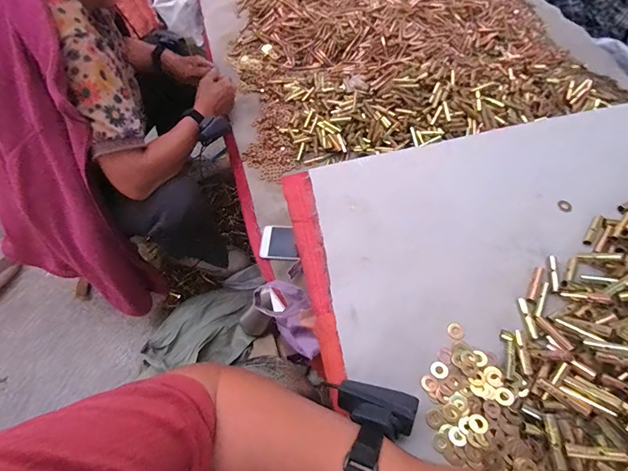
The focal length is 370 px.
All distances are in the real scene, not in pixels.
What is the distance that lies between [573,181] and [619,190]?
0.171 feet

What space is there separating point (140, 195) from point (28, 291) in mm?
784

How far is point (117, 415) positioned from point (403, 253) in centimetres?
32.6

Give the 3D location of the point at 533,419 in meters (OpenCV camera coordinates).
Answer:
(0.204, 0.172, 0.343)

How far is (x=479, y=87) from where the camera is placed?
29.97 inches

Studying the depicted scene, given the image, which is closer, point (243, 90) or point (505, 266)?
point (505, 266)

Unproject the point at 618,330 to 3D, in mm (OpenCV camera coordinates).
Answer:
(286, 89, 350)

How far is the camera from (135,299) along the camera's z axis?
943 millimetres

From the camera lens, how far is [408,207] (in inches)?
18.43

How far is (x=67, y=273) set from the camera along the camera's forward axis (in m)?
0.949

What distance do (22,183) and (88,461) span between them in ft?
2.339

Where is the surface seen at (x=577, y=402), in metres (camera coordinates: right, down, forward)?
(0.239, 0.152, 0.336)

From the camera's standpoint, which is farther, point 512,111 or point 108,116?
point 512,111

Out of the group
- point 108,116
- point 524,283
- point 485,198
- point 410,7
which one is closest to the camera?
point 524,283

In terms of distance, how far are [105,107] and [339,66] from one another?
0.547m

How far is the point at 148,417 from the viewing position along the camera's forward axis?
270 mm

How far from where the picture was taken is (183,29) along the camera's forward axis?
1.349 metres

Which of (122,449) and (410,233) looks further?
(410,233)

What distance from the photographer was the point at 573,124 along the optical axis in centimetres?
52.3

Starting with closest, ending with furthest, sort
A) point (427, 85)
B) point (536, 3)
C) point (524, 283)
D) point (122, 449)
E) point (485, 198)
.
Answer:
point (122, 449)
point (524, 283)
point (485, 198)
point (427, 85)
point (536, 3)

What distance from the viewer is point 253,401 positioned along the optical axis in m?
0.341

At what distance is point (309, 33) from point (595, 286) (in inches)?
33.72

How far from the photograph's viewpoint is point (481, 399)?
14.00 inches
